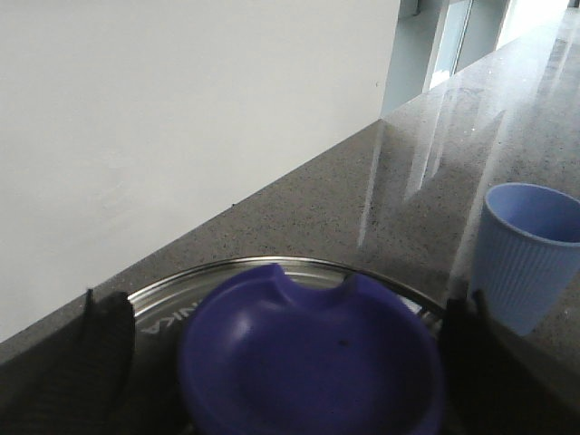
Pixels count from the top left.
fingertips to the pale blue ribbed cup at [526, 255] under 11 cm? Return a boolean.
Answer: False
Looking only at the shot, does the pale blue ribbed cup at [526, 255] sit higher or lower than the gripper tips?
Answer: Higher.
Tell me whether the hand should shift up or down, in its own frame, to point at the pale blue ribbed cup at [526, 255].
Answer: Down.
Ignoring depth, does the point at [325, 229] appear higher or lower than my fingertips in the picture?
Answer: Higher.
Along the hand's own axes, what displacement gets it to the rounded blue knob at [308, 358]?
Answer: 0.5 cm to the right; 0.4 cm down; 0.8 cm back.
